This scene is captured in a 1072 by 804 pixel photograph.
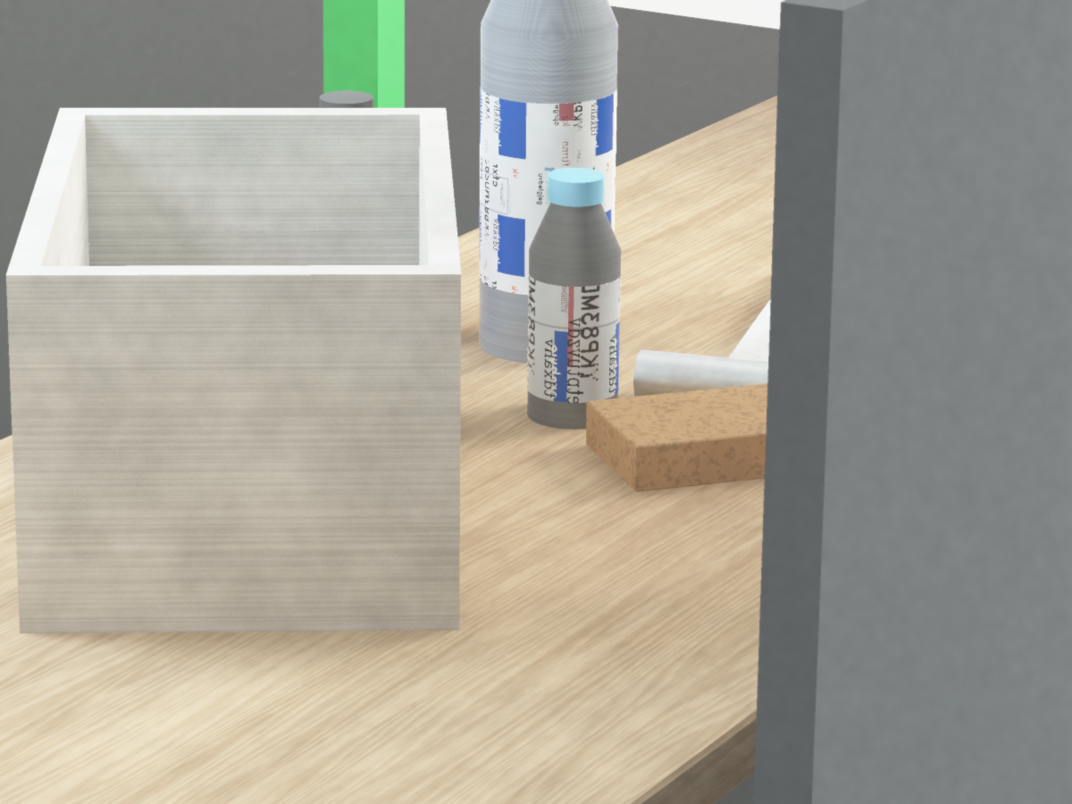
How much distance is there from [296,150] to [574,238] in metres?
0.15

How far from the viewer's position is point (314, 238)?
1876 mm

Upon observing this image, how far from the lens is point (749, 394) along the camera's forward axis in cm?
188.9

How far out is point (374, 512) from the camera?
5.320 feet

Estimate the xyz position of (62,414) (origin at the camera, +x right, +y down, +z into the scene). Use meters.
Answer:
(-0.211, 0.005, 1.600)

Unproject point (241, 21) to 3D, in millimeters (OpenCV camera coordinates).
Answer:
(-564, -729, 6881)

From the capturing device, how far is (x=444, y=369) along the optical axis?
5.253 ft

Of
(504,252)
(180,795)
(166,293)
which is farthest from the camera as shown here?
(504,252)

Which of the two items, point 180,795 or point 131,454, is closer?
point 180,795

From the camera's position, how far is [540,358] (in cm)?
190.3

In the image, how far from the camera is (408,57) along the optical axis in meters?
6.62

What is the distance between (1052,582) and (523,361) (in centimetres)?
78.9

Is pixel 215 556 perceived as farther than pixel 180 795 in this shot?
Yes

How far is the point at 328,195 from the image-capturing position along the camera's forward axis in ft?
6.13

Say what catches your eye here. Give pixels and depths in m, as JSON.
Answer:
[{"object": "box", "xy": [682, 437], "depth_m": 1.823}]

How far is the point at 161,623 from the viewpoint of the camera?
1.63 metres

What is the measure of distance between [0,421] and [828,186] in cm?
370.5

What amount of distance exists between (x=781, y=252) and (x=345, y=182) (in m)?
0.83
